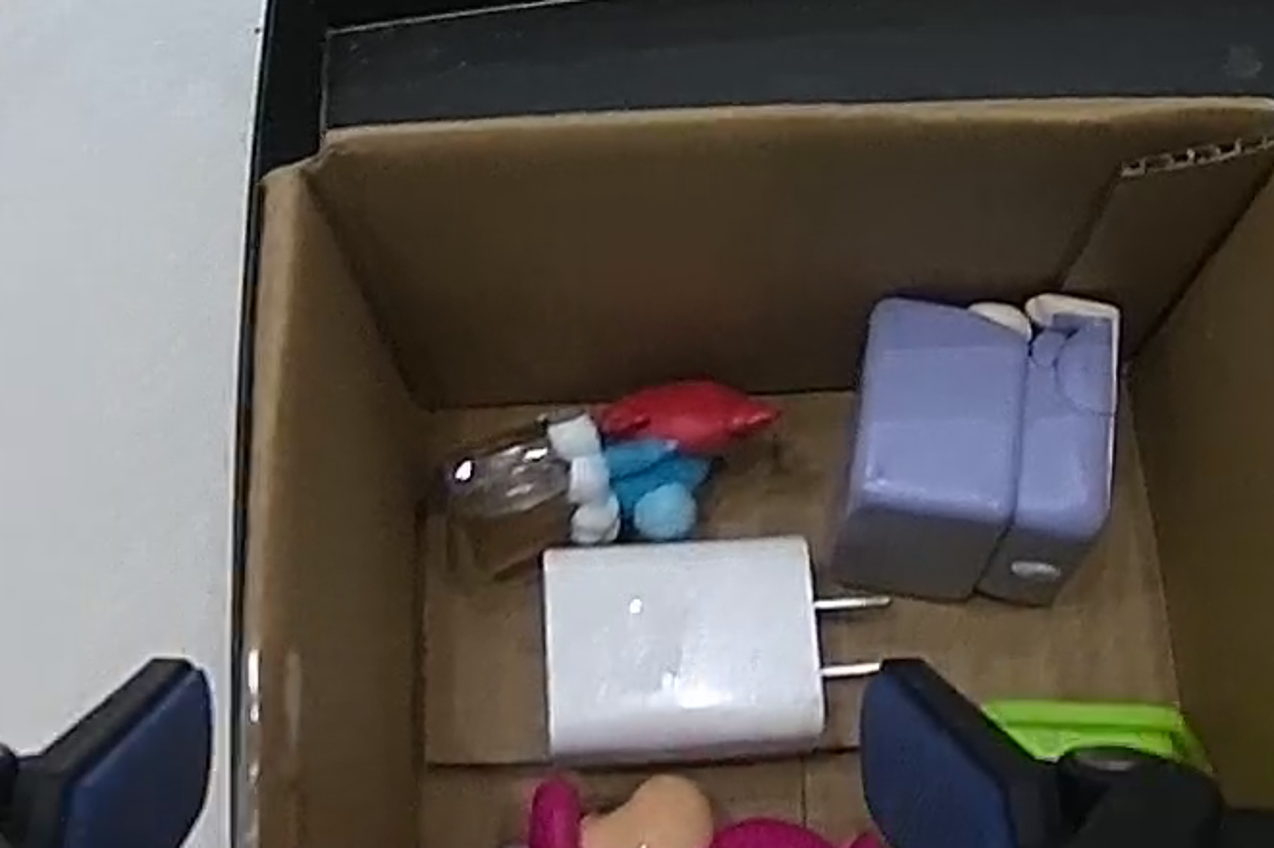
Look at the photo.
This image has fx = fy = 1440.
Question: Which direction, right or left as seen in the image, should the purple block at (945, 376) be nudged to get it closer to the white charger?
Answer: Left.

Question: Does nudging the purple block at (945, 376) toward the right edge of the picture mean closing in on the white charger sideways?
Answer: No.

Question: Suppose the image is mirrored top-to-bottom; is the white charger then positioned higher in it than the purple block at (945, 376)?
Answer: Yes.

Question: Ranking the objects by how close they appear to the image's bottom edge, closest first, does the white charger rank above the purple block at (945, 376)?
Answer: Yes.

